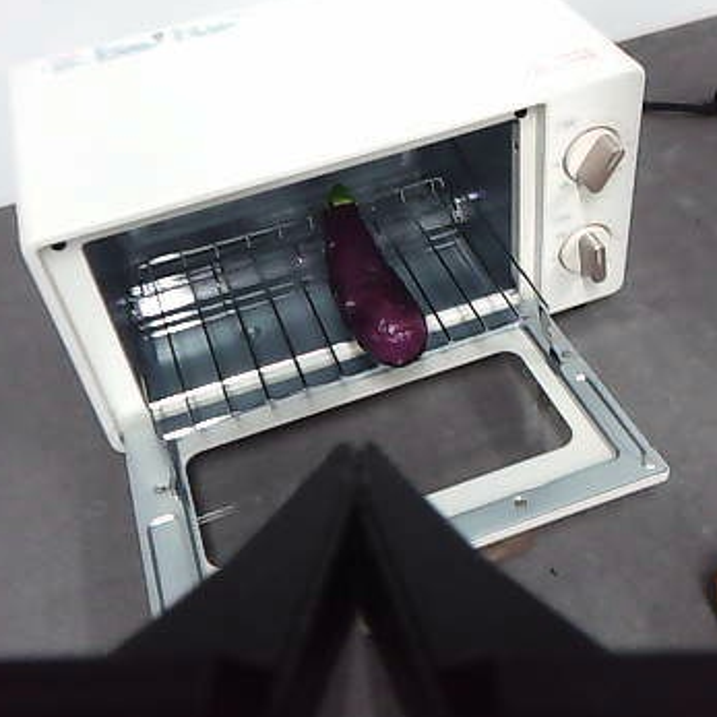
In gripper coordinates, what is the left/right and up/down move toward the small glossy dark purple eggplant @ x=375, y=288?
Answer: Right 11 millimetres; down 124 millimetres.
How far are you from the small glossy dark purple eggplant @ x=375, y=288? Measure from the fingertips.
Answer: 432 millimetres.
